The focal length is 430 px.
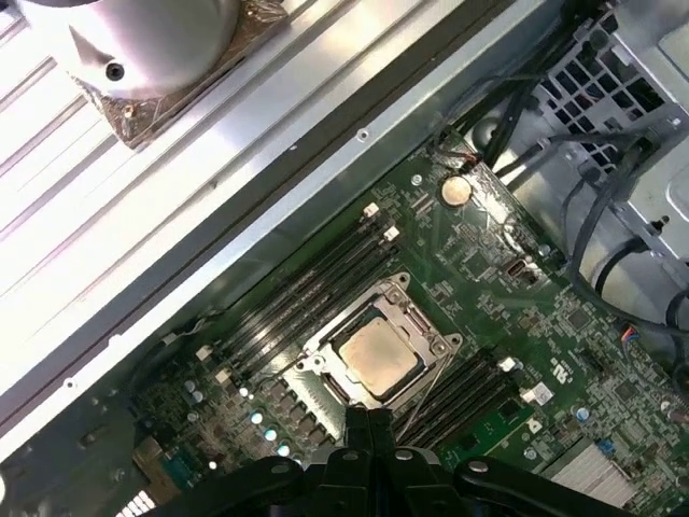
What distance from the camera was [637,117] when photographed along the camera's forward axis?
0.243m

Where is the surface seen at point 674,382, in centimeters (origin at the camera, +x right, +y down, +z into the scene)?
(22.2, 8.0, 28.2)

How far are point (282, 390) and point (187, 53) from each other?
0.245 meters

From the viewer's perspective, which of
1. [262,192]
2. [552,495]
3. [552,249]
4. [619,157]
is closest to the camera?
[552,495]

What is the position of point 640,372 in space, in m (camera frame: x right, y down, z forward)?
(0.206, 0.075, 0.292)

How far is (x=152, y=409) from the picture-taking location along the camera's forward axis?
0.988ft

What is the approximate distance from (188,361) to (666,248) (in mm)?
296

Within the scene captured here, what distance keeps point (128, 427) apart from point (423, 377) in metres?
0.188

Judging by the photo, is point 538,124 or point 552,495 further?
point 538,124

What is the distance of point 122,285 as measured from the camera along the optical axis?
0.334 metres

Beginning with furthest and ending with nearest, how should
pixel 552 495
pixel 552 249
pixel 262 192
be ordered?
1. pixel 552 249
2. pixel 262 192
3. pixel 552 495

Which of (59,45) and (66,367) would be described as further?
(59,45)

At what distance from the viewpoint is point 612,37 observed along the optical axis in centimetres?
22.0

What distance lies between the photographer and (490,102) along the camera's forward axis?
311 millimetres

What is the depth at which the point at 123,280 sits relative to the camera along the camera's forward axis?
334 millimetres

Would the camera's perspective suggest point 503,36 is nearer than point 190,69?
Yes

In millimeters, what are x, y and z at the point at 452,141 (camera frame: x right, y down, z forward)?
(78, -85, 299)

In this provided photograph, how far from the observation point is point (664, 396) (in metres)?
0.291

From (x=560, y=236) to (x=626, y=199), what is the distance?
9.4 centimetres

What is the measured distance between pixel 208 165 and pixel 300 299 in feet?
0.431

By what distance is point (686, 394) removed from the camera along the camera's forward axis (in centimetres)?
28.3

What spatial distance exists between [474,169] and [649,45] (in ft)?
0.372

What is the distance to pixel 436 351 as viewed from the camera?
0.289m
